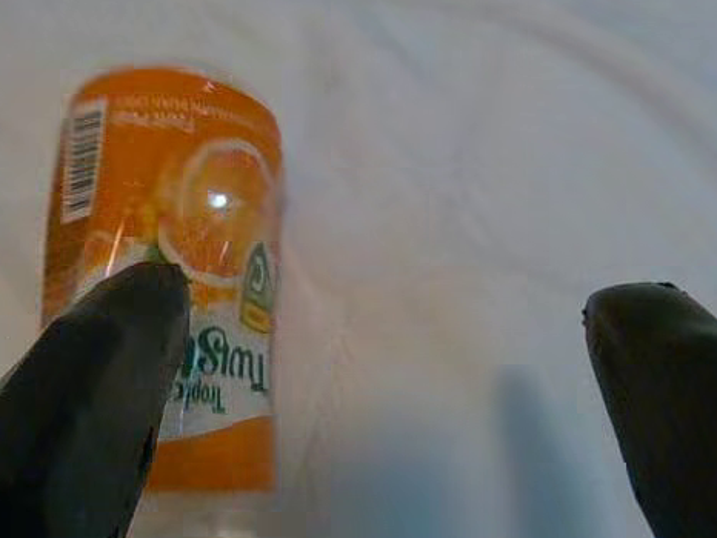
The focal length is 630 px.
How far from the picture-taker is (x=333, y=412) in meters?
0.167

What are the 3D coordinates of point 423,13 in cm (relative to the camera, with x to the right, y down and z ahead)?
(2.5, -9.6, 23.0)

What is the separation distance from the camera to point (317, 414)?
6.57 inches

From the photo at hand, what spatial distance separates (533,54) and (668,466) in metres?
0.174

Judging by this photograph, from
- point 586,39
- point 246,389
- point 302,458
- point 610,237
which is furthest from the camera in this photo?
point 586,39

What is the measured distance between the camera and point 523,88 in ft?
0.701

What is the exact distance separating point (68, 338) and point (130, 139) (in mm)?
83

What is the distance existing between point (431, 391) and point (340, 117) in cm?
9.6

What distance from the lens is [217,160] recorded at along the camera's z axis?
14.5 centimetres

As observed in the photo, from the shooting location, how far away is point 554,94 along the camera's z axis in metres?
0.212

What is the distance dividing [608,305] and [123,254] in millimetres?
98

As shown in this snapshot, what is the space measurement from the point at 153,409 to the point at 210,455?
0.046m

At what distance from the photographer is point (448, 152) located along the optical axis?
20.2cm

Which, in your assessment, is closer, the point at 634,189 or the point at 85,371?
the point at 85,371

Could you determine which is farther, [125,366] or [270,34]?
[270,34]

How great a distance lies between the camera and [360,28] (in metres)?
0.228

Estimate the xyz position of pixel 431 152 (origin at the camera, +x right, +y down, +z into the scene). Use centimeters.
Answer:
(2.4, -3.8, 20.3)

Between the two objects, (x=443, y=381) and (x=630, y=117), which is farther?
(x=630, y=117)

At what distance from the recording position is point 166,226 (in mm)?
137

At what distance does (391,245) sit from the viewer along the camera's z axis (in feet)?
0.617

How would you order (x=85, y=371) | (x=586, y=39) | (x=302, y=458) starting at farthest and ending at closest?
(x=586, y=39) → (x=302, y=458) → (x=85, y=371)

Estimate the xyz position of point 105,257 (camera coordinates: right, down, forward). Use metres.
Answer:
(-0.056, -0.002, 0.136)

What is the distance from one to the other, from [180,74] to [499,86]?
0.113m
